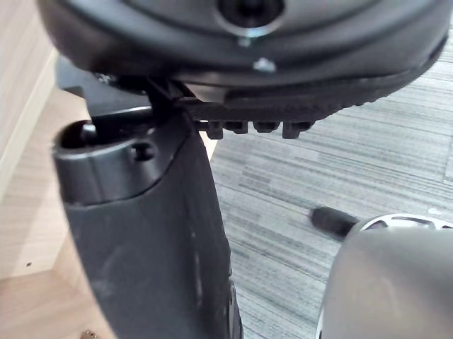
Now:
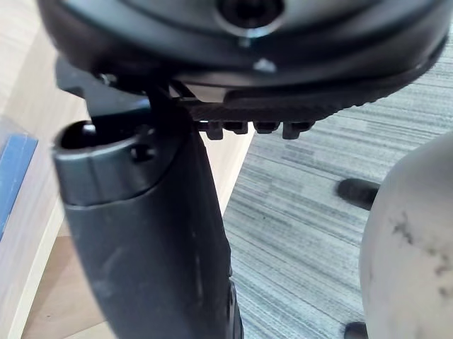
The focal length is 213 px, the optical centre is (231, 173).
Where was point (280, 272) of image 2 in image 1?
[238, 306]
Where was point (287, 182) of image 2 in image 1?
[244, 210]
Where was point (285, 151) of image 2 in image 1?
[242, 178]
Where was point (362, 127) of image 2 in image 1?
[314, 157]
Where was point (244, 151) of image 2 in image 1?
hidden
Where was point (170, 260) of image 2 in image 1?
on the gripper
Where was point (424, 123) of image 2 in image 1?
[367, 156]
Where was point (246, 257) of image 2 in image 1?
hidden
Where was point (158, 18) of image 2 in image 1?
on the gripper
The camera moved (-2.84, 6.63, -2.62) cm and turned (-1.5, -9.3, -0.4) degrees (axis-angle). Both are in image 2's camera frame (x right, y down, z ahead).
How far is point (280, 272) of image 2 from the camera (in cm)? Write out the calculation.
Match in image 1: (238, 306)
Lens distortion: small
Without the rotation = (238, 306) rotated by (1.5, 9.3, 0.4) degrees = (272, 301)
Parallax in y = 301 − 272 = 29 px
Pixels from centre = 301 − 173 = 128 px
Depth = (focal length × move down − pixels from centre × move ahead) ÷ parallax = (213 × 6.63 − 128 × (-2.62)) ÷ 29 = (1412.19 − (-335.36)) ÷ 29 = 1747.55 ÷ 29 = 60.3 cm
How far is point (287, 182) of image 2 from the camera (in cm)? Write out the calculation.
Match in image 1: (244, 210)
Lens distortion: small
Without the rotation = (244, 210) rotated by (1.5, 9.3, 0.4) degrees = (279, 205)
Parallax in y = 205 − 182 = 23 px
Pixels from centre = 205 − 173 = 32 px
Depth = (focal length × move down − pixels from centre × move ahead) ÷ parallax = (213 × 6.63 − 32 × (-2.62)) ÷ 23 = (1412.19 − (-83.84)) ÷ 23 = 1496.03 ÷ 23 = 65.0 cm
